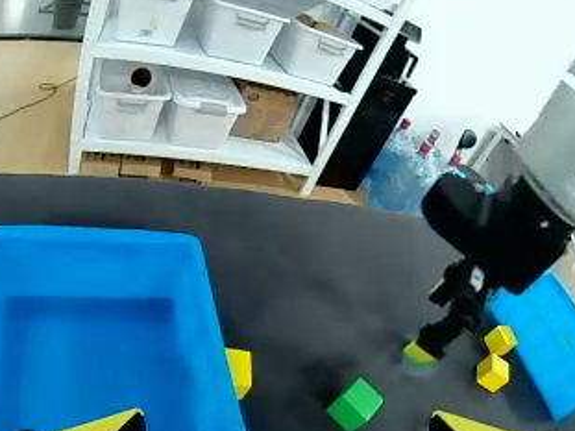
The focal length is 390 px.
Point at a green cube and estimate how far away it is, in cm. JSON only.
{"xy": [355, 406], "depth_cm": 30.0}
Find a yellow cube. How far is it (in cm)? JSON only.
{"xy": [492, 369], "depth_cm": 40.3}
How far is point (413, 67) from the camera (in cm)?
171.6
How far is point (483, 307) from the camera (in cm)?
28.5
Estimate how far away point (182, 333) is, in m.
0.299
